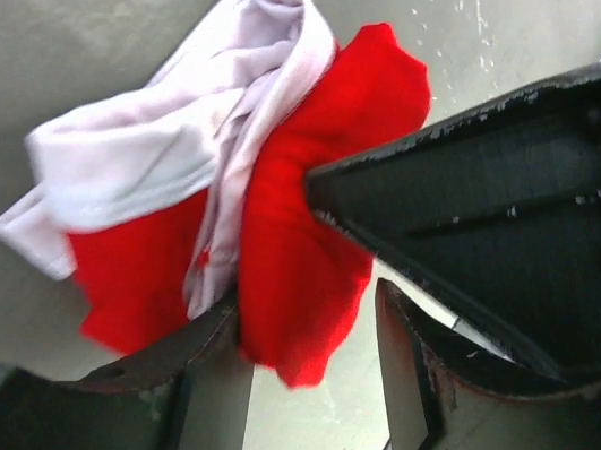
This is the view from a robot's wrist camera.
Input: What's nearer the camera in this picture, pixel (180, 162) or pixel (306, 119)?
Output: pixel (180, 162)
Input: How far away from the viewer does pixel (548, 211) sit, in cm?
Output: 9.0
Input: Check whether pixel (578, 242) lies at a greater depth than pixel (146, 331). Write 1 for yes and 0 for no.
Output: 0
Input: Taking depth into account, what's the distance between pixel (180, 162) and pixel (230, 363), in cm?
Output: 4.8
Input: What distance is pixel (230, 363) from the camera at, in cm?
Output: 10.4
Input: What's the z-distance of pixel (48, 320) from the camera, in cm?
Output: 11.5
